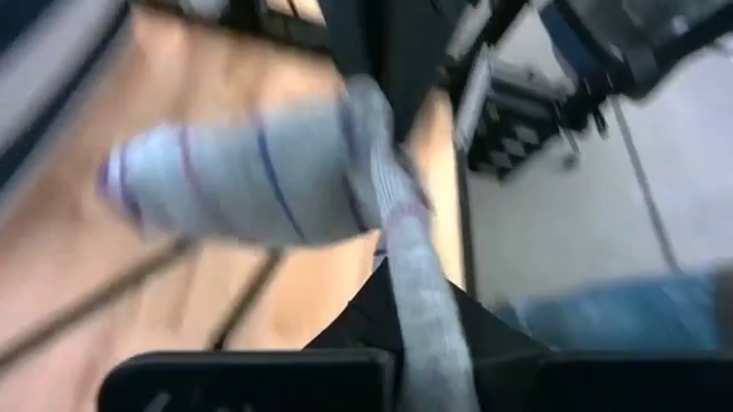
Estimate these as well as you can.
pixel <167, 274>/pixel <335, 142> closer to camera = Pixel <335, 142>
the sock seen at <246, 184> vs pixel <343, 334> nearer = Pixel <343, 334>
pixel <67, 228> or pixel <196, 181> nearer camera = Pixel <196, 181>
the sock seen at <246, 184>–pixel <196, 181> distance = 15 mm
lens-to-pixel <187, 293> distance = 383 mm
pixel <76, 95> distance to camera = 399 mm
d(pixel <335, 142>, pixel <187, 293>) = 347 mm
